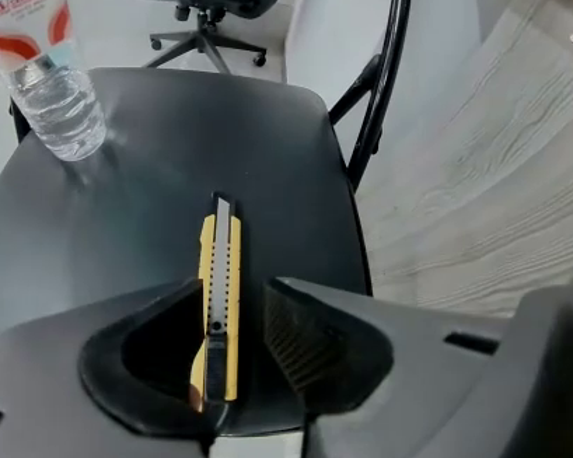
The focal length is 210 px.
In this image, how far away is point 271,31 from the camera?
0.957m

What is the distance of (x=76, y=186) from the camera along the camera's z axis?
0.119 meters

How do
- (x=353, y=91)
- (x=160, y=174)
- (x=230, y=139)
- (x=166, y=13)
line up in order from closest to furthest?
1. (x=160, y=174)
2. (x=230, y=139)
3. (x=353, y=91)
4. (x=166, y=13)

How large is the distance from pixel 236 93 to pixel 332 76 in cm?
30.6

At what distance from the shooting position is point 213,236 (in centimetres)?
14.4

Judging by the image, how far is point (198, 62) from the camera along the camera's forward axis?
739 mm

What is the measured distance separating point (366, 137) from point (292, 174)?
9.5 cm

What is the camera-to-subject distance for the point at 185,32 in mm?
672

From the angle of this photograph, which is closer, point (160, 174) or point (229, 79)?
point (160, 174)

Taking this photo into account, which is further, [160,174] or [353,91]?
[353,91]

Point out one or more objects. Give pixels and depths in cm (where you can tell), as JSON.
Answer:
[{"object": "yellow utility knife", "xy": [217, 294], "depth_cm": 13.1}, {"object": "water bottle", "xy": [49, 79]}]

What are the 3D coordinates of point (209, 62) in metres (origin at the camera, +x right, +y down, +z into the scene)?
(-0.340, -0.792, 0.757)

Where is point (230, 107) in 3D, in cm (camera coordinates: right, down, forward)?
(-6.1, -14.2, 21.2)

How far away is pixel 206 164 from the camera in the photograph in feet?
0.572

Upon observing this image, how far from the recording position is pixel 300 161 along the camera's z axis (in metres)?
0.214

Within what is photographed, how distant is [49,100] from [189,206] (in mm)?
133

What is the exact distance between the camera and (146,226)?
13.7cm

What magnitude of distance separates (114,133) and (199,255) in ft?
0.499
